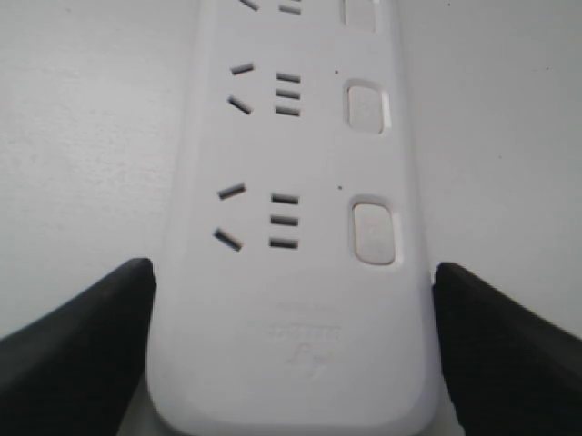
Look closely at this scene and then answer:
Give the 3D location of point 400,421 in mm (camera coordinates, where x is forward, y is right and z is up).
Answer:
(92, 23, -46)

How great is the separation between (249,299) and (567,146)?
0.148 metres

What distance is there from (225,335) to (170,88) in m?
0.085

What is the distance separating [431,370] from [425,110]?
9.9 centimetres

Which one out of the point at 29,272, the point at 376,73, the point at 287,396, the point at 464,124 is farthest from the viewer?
the point at 464,124

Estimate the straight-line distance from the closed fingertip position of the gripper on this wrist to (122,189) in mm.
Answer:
59

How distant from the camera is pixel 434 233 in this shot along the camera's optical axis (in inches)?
5.70

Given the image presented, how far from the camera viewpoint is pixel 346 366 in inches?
3.70

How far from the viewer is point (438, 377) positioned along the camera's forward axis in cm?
9.9

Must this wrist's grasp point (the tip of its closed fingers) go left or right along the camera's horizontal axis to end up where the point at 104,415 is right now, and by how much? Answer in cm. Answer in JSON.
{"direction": "left", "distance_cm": 4.0}

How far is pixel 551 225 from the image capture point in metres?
0.159

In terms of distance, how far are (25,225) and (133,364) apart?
0.045m

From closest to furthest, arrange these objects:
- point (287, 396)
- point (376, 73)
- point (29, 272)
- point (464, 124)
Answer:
point (287, 396) → point (29, 272) → point (376, 73) → point (464, 124)

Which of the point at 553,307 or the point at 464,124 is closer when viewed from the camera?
the point at 553,307

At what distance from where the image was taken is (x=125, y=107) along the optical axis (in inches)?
5.35

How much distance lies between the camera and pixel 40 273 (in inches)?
4.40

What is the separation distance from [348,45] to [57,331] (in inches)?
4.32

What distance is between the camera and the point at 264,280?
99mm

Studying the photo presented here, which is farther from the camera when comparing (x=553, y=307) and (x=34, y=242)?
(x=553, y=307)

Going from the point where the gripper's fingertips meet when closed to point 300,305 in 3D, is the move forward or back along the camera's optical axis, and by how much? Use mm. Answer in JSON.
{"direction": "back", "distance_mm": 22}

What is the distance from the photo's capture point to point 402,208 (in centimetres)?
11.6

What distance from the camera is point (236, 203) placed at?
10.6 centimetres

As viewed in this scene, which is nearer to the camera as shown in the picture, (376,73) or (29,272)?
(29,272)

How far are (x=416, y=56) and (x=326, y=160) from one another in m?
0.084

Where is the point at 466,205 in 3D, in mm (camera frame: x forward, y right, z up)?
(153, 60, -3)

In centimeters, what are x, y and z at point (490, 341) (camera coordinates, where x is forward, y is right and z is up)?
(9.1, 4.0, -2.9)

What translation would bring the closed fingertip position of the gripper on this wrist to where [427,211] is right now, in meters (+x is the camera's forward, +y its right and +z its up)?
(0.028, 0.044, 0.027)
